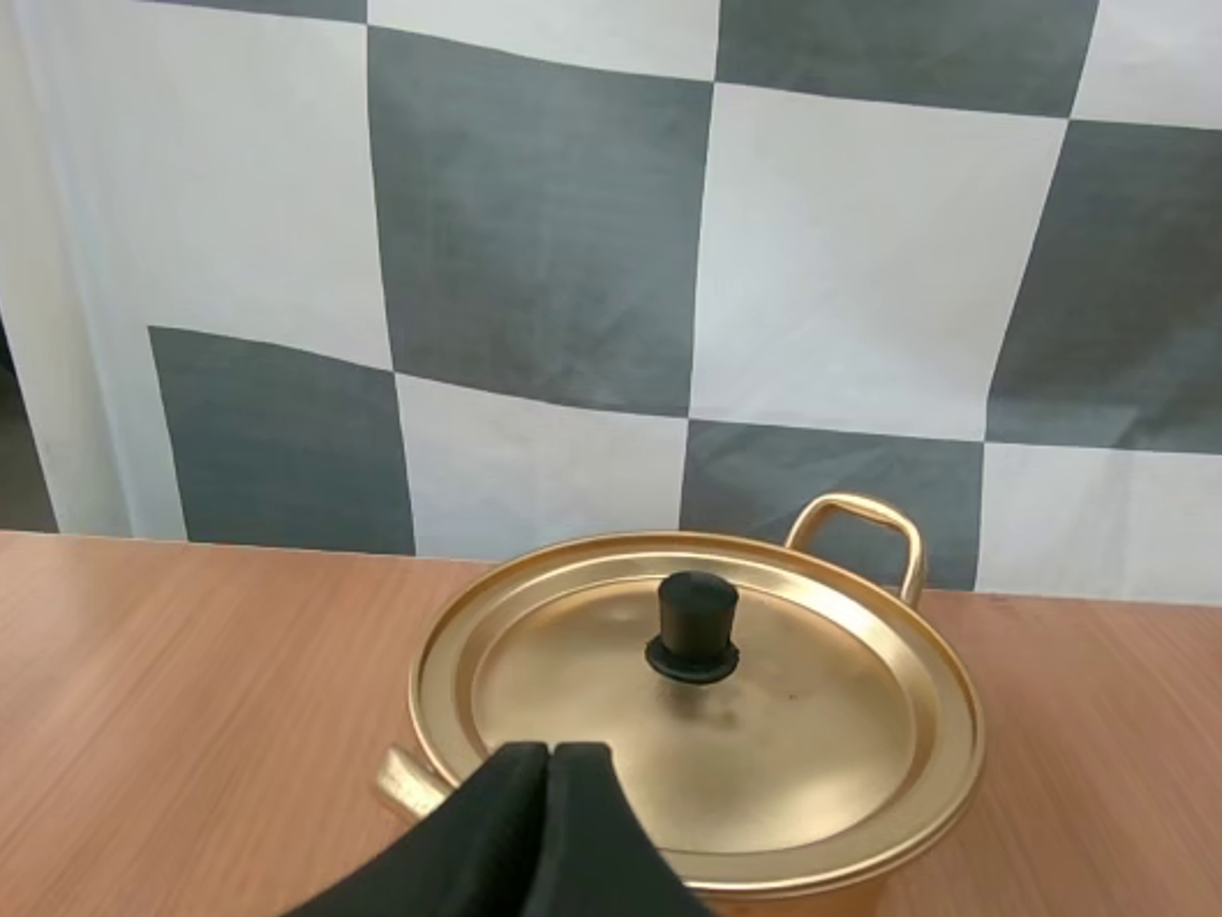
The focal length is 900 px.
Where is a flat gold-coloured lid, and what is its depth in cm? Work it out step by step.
Pixel: (821, 728)
Edge pixels: (382, 772), (967, 669)
Span in pixels = √((967 - 382)² + (772 - 669)²) = 594 px
True span ≈ 17.8 cm
Depth = focal length × true span / span in pixels = 900 × 17.8 / 594 = 27.0 cm
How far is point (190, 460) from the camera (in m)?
0.537
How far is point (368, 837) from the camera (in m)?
0.298
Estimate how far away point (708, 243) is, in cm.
43.0
